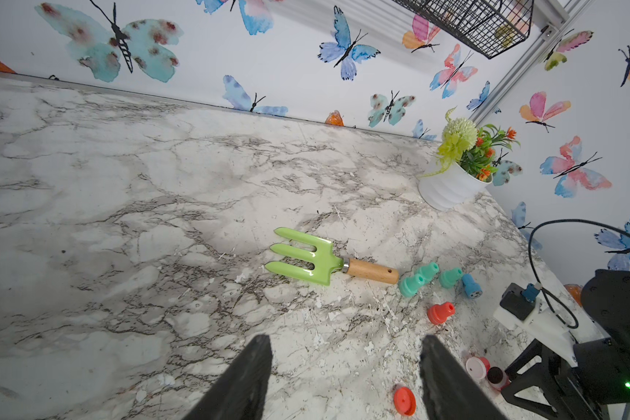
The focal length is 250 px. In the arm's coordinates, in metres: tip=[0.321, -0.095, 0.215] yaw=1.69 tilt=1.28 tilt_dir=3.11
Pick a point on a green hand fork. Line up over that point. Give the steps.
Green hand fork: pixel (311, 258)
Where the gripper would land: (249, 413)
Error right in the picture ≈ 0.043 m
Error up in the picture ≈ 0.161 m
Picture right, in the arm's axes = (cos(yaw), sin(yaw)) = (cos(1.69), sin(1.69)) = (-0.119, 0.993)
Picture up, in the arm's axes = (-sin(yaw), cos(yaw)) = (-0.993, -0.119)
Move = error right × picture right + error up × picture up = 0.043 × (-0.119, 0.993) + 0.161 × (-0.993, -0.119) = (-0.165, 0.024) m
Goal = tip + move = (0.321, -0.095) + (-0.165, 0.024) = (0.156, -0.071) m
Length of the move = √((-0.165)² + 0.024²) = 0.167 m
Lined up already (within 0.02 m)? 0.167 ≥ 0.02, so no
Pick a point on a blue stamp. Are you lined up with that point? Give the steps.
Blue stamp: pixel (472, 287)
Where the gripper would land: (249, 413)
Error right in the picture ≈ 0.346 m
Error up in the picture ≈ 0.181 m
Picture right, in the arm's axes = (cos(yaw), sin(yaw)) = (cos(1.69), sin(1.69)) = (-0.119, 0.993)
Picture up, in the arm's axes = (-sin(yaw), cos(yaw)) = (-0.993, -0.119)
Move = error right × picture right + error up × picture up = 0.346 × (-0.119, 0.993) + 0.181 × (-0.993, -0.119) = (-0.221, 0.322) m
Goal = tip + move = (0.321, -0.095) + (-0.221, 0.322) = (0.100, 0.227) m
Length of the move = √((-0.221)² + 0.322²) = 0.391 m
Lined up (within 0.02 m)? 0.391 ≥ 0.02, so no
